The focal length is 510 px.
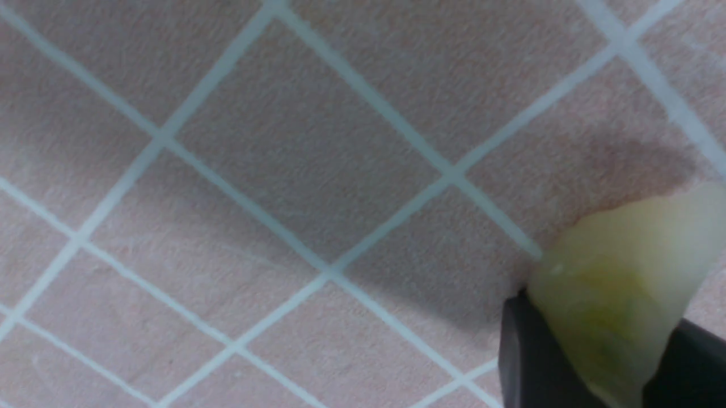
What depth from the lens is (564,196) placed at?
113mm

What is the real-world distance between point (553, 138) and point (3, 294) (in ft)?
0.489

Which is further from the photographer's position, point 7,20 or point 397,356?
point 397,356

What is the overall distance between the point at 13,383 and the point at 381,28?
158 millimetres

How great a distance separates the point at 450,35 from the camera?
9.8cm

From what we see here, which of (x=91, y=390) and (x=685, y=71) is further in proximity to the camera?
(x=91, y=390)

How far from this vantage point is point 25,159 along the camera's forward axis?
0.121m

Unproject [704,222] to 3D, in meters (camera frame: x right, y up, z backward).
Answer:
(0.072, -0.003, -0.110)

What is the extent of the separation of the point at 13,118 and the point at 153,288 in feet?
0.171

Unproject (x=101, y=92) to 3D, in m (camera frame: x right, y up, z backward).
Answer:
(-0.056, 0.025, -0.111)

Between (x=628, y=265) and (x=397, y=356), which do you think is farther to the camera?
(x=397, y=356)

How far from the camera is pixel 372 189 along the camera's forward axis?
11.6 cm

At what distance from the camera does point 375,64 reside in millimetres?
102

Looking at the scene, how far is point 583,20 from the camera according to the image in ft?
0.311

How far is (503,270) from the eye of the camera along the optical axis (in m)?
0.124

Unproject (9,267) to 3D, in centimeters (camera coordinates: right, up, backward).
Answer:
(-9.4, -1.6, -13.8)

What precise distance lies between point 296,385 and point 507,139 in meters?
0.093

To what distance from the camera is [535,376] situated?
86 millimetres

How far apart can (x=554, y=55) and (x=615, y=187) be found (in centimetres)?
3.3

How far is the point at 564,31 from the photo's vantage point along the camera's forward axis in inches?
3.78

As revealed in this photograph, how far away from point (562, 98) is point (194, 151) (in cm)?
7.9
